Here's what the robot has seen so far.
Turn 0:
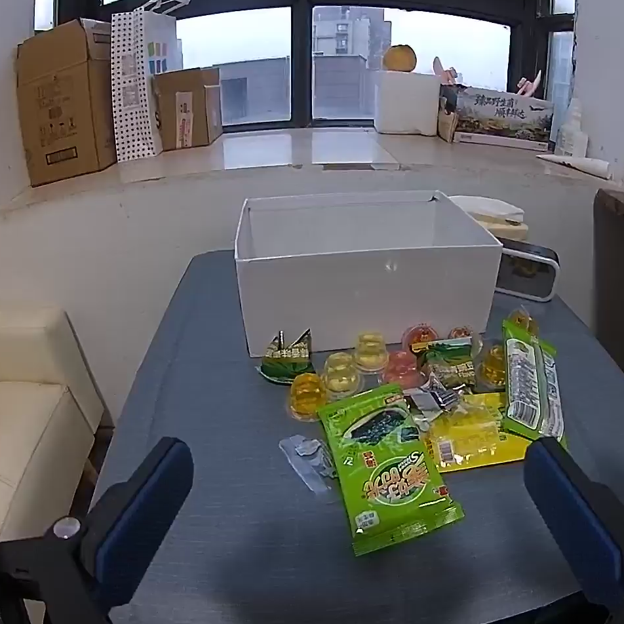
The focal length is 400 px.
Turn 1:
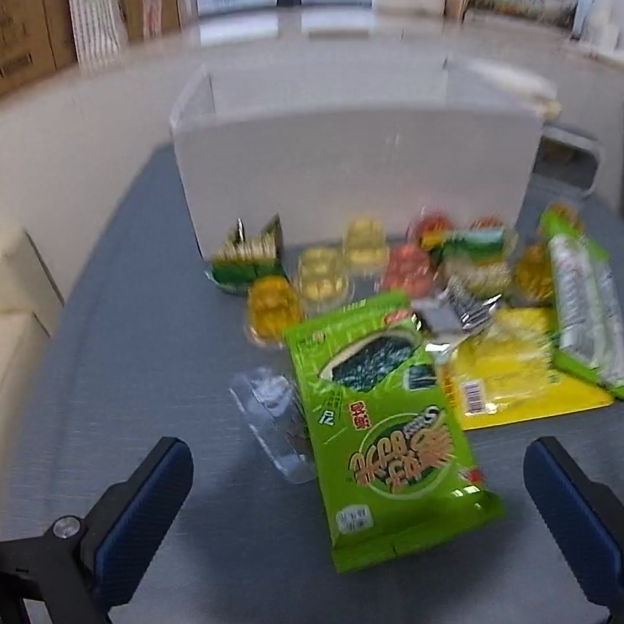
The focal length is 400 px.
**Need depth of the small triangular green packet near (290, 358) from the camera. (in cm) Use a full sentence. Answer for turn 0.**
From the lens, the small triangular green packet near (290, 358) is about 39.5 centimetres away.

